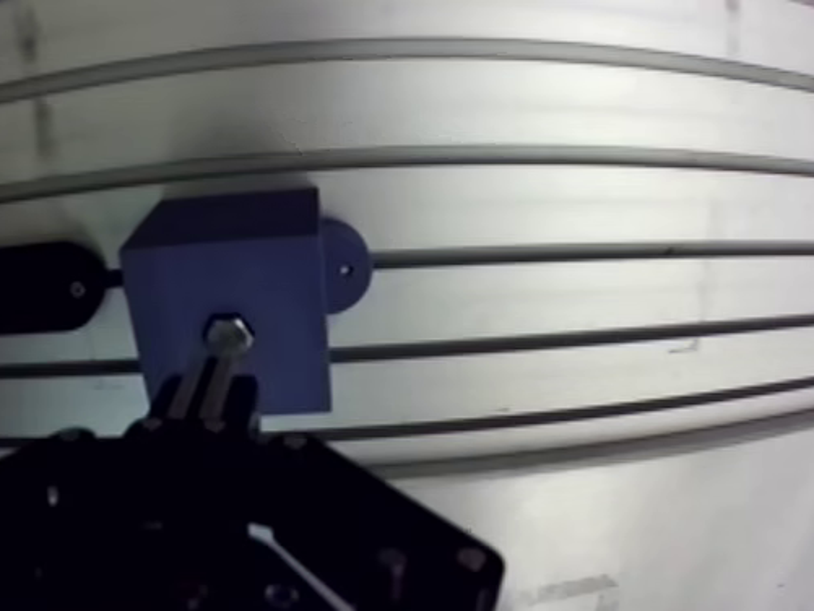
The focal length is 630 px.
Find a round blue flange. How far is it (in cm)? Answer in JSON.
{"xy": [350, 265], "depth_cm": 28.5}
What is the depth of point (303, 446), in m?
0.126
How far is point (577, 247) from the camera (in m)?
0.300
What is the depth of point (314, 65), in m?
0.256
